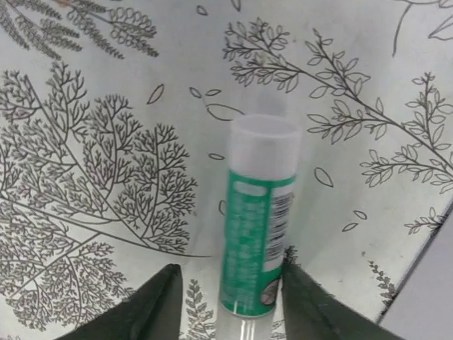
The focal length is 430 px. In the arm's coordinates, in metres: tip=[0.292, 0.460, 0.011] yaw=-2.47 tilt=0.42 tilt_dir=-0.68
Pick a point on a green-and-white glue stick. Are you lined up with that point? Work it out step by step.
Green-and-white glue stick: at (258, 227)
Where the gripper would land: (231, 274)
Gap right in the picture ≈ 0.010 m
Gap up in the picture ≈ 0.025 m
Picture right, in the arm's axes = (cos(yaw), sin(yaw)) = (cos(-2.47), sin(-2.47)) = (-0.783, -0.622)
Picture up, in the arm's axes = (-sin(yaw), cos(yaw)) = (0.622, -0.783)
Move = gap right * picture right + gap up * picture up = 0.010 * (-0.783, -0.622) + 0.025 * (0.622, -0.783) = (0.008, -0.026) m
Goal = tip + move = (0.292, 0.460) + (0.008, -0.026) = (0.300, 0.434) m
Length of the move = sqrt(0.008^2 + (-0.026)^2) = 0.027 m
Lined up (within 0.02 m)? 0.027 >= 0.02, so no
